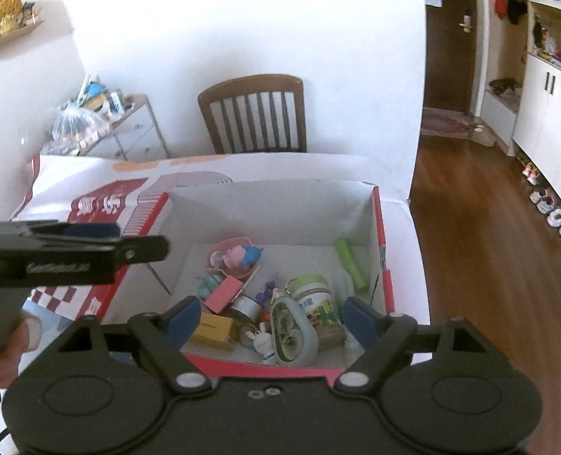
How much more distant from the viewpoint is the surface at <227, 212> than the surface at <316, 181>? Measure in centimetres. Roughly 5.3 cm
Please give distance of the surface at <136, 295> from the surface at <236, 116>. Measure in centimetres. Roughly 105.2 cm
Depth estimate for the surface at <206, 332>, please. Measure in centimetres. Roughly 28.0 cm
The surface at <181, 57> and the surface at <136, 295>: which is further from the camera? The surface at <181, 57>
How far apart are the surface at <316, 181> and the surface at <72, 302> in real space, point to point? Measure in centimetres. Roughly 44.4 cm
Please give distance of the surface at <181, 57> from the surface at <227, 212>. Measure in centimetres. Roughly 103.3 cm
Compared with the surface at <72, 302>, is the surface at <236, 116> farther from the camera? Yep
